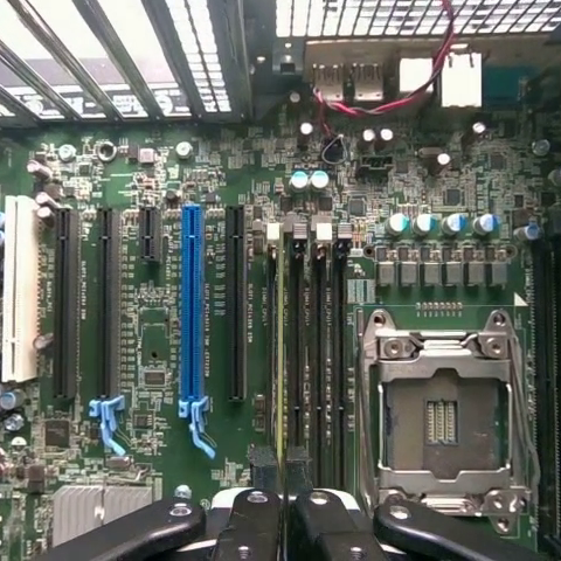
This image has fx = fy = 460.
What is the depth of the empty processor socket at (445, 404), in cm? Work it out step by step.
Actual size ≈ 7.9 cm
Edge pixels: (442, 331), (449, 502)
Size in pixels = √((449 - 442)² + (502 - 331)²) = 171 px
Distance = focal length · actual size / size in pixels = 460 · 7.9 / 171 = 21.3 cm
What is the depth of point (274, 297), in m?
0.219
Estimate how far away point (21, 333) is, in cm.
21.2
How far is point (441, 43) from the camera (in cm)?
18.8
